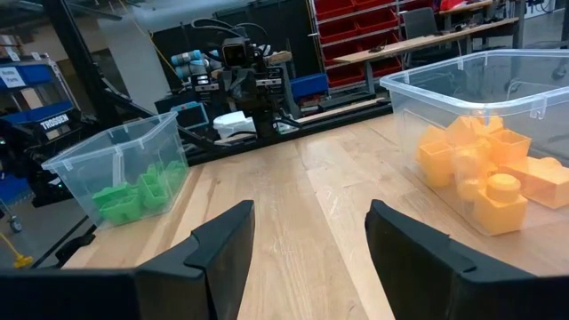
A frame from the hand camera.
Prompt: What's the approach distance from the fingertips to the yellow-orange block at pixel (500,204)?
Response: 15.6 cm

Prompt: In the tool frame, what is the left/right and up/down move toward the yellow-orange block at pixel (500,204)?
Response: 20.3 cm right, then 8.5 cm down

